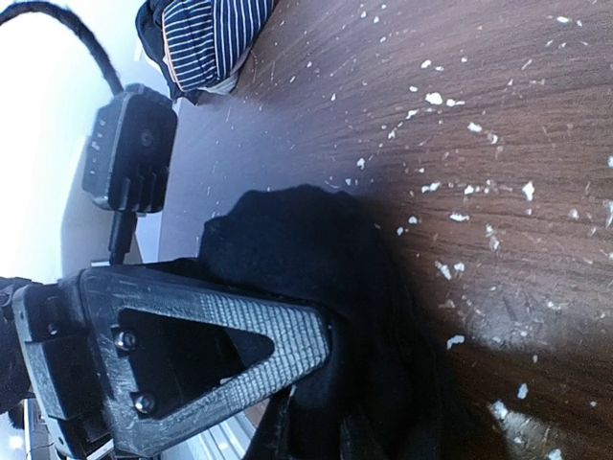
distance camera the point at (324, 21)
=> 160 mm.
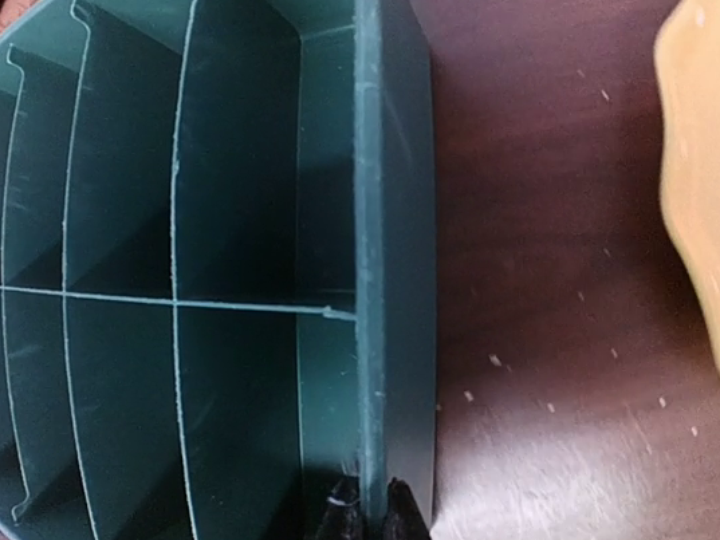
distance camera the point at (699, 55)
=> 104 mm.
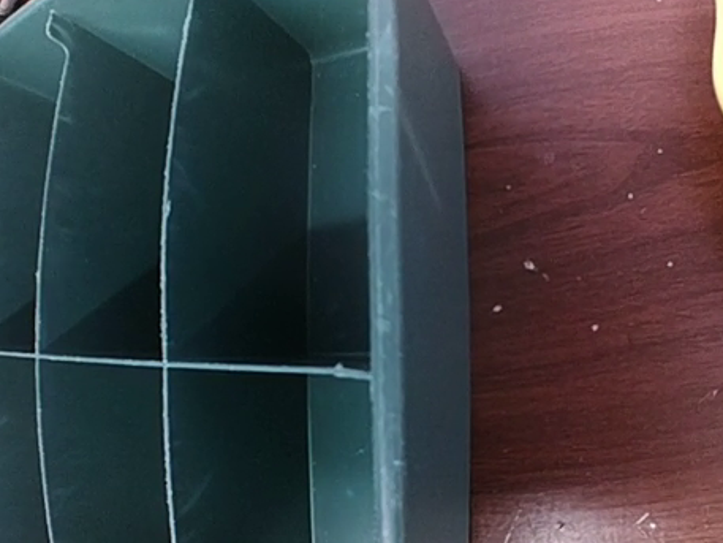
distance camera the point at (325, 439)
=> 170 mm.
